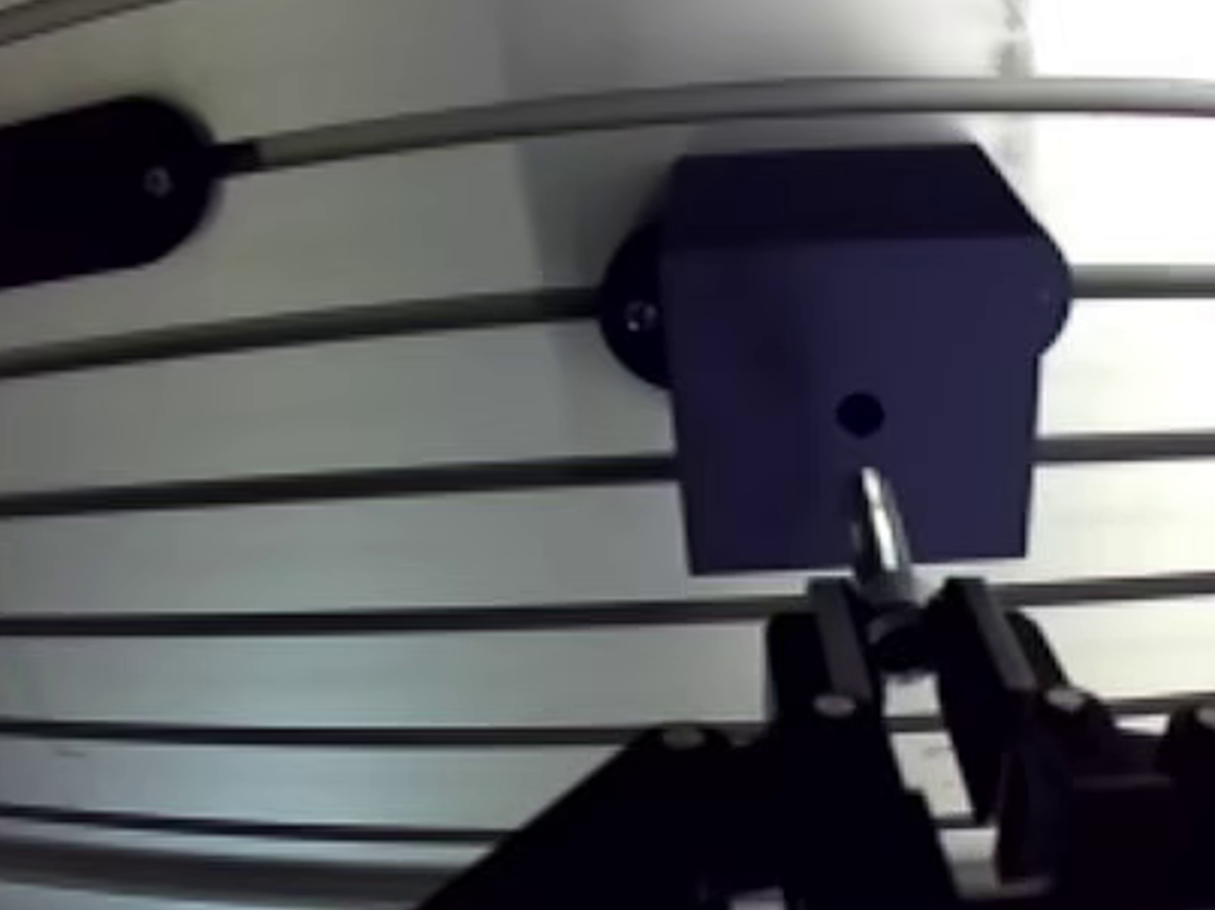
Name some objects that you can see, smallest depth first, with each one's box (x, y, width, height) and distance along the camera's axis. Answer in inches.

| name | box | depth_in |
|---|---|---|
| dark blue box | [660, 145, 410, 428] | 8.6 |
| black plastic part | [597, 220, 72, 169] | 11.2 |

